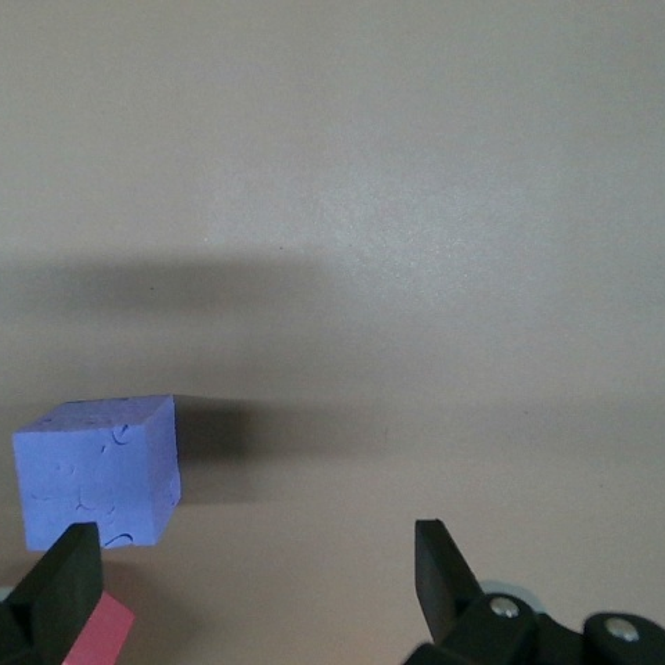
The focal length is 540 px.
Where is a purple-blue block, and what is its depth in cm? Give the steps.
Position in the image: (94, 460)
Edges: (18, 480), (178, 468)
Size in the image = √((178 - 18)² + (480 - 468)²) = 160 px
True size ≈ 8.0 cm
Depth = focal length · true size / size in the image = 540 · 8.0 / 160 = 27.0 cm
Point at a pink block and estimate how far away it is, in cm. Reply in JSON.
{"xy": [104, 633], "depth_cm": 29.3}
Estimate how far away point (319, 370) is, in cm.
30.3
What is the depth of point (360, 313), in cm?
30.0
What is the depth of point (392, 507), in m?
0.314
